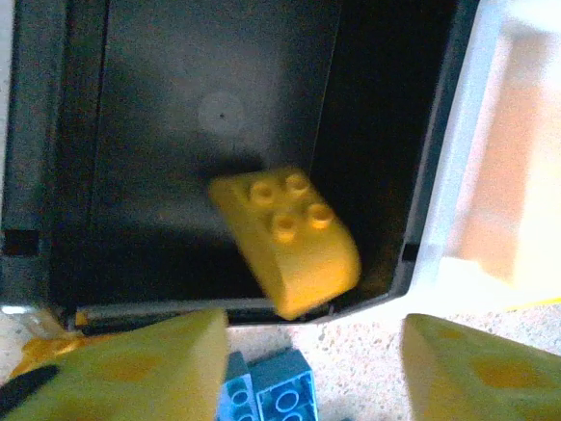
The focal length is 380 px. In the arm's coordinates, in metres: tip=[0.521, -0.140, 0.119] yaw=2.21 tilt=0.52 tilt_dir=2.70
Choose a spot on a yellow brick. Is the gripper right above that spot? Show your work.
Yellow brick: pixel (290, 242)
Where the gripper would land: (247, 252)
Gap right in the image ≈ 0.014 m
Gap up in the image ≈ 0.005 m
Image right, in the arm's axes = (cos(yaw), sin(yaw)) = (cos(2.21), sin(2.21)) = (-0.597, 0.803)
Image up, in the arm's axes = (-sin(yaw), cos(yaw)) = (-0.803, -0.597)
Move = gap right × image right + gap up × image up = 0.014 × (-0.597, 0.803) + 0.005 × (-0.803, -0.597) = (-0.012, 0.008) m
Target = tip + move = (0.521, -0.140) + (-0.012, 0.008) = (0.509, -0.132) m
Distance to move = √((-0.012)² + 0.008²) = 0.014 m
Lined up (within 0.02 m)? 0.014 < 0.02, so yes
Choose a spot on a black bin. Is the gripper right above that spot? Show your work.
Black bin: pixel (174, 78)
Where the gripper would land: (247, 252)
Gap right in the image ≈ -0.016 m
Gap up in the image ≈ 0.066 m
Image right, in the arm's axes = (cos(yaw), sin(yaw)) = (cos(2.21), sin(2.21)) = (-0.597, 0.803)
Image up, in the arm's axes = (-sin(yaw), cos(yaw)) = (-0.803, -0.597)
Move = gap right × image right + gap up × image up = -0.016 × (-0.597, 0.803) + 0.066 × (-0.803, -0.597) = (-0.043, -0.052) m
Target = tip + move = (0.521, -0.140) + (-0.043, -0.052) = (0.478, -0.192) m
Distance to move = √((-0.043)² + (-0.052)²) = 0.067 m
Lined up (within 0.02 m)? 0.067 ≥ 0.02, so no
